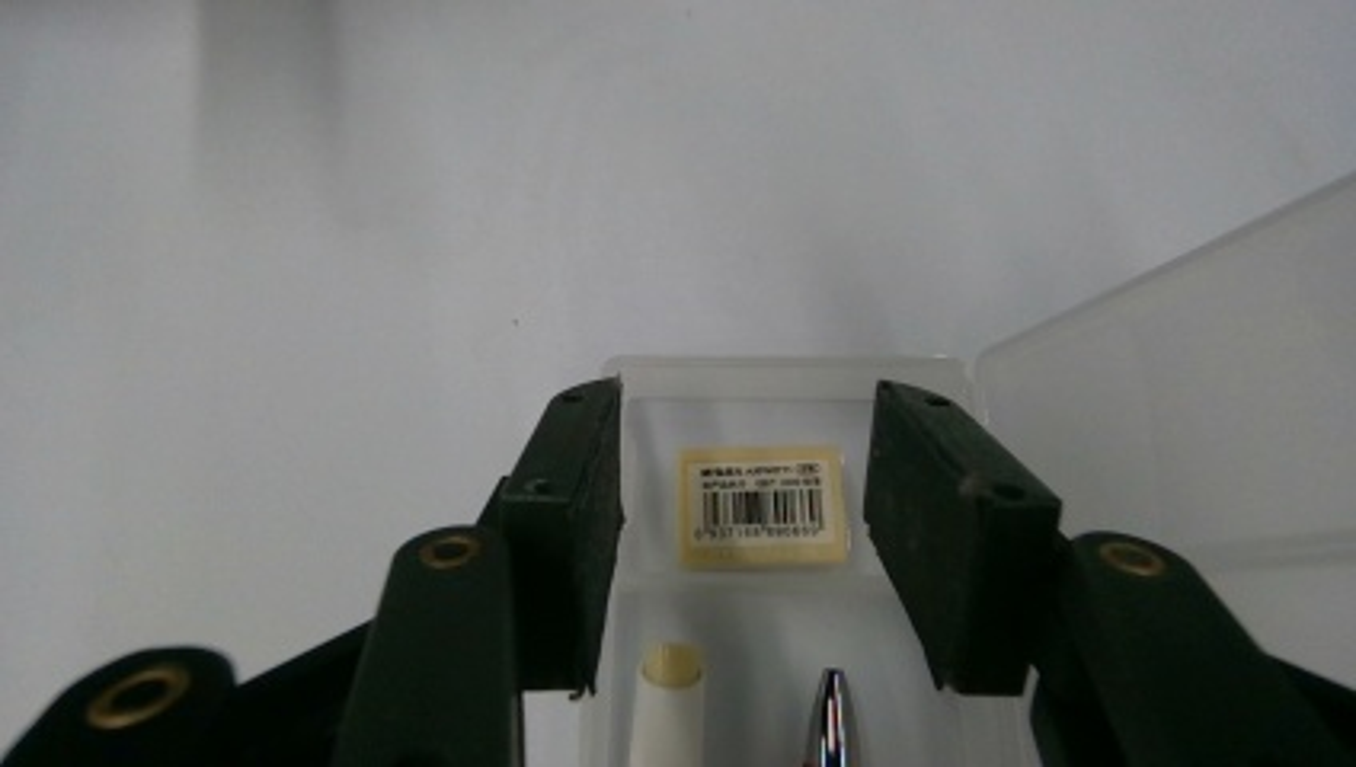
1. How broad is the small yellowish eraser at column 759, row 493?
Around 2.2 centimetres across.
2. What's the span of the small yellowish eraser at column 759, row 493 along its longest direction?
I'd guess 3.1 centimetres.
